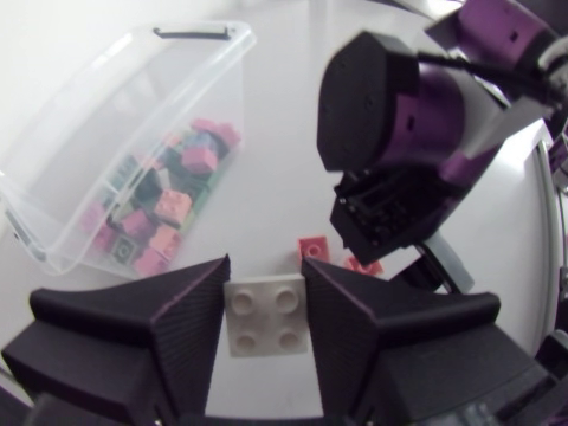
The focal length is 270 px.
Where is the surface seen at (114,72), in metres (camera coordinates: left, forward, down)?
(0.211, 0.252, -0.173)

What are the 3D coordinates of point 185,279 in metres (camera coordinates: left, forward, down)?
(0.027, 0.070, 0.019)

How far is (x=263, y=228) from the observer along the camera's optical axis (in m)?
0.313

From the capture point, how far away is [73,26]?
294 millimetres

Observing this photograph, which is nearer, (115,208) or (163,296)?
(163,296)

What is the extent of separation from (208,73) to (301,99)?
257 mm

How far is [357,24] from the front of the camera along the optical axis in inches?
22.53

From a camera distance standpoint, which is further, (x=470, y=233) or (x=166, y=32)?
(x=470, y=233)

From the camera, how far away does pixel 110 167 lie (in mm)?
140

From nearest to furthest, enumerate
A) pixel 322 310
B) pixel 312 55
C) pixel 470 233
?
pixel 322 310 < pixel 470 233 < pixel 312 55

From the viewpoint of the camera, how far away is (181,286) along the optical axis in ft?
0.205

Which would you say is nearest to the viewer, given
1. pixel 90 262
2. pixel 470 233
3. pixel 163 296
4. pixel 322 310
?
pixel 163 296

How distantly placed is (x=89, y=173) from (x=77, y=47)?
0.314 meters

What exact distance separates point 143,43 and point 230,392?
432 mm

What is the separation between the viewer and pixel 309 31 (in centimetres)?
54.7

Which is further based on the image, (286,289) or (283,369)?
(283,369)

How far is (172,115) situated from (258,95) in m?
0.290

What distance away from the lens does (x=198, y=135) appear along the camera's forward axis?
236 millimetres

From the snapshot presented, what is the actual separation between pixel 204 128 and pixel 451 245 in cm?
32.2

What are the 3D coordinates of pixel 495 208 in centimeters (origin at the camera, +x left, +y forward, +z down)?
(-32.0, 31.4, 0.1)

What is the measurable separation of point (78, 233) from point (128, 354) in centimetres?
13.0

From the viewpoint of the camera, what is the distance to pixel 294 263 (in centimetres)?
29.3

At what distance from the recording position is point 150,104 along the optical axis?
0.335 meters
